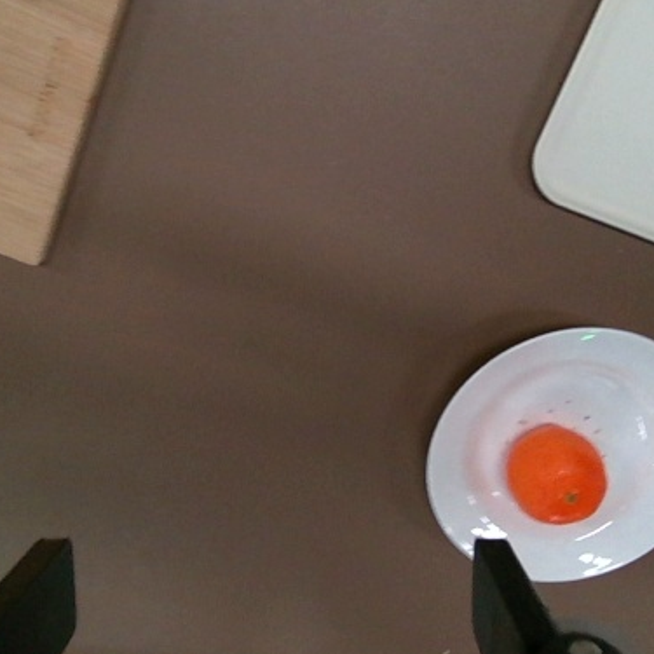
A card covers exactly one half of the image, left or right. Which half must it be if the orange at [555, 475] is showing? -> left
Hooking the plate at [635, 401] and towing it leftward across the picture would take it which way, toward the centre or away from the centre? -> toward the centre
